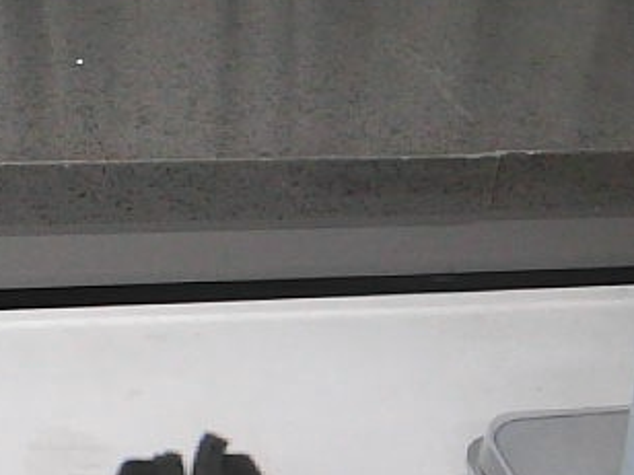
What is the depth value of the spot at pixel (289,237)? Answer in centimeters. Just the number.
60.0

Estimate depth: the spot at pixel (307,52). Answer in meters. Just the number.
0.718

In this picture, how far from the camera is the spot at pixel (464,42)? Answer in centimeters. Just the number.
76.5

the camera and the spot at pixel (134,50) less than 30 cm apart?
Nope

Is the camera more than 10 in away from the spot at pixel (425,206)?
Yep

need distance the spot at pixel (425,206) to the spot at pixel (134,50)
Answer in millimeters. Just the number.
237

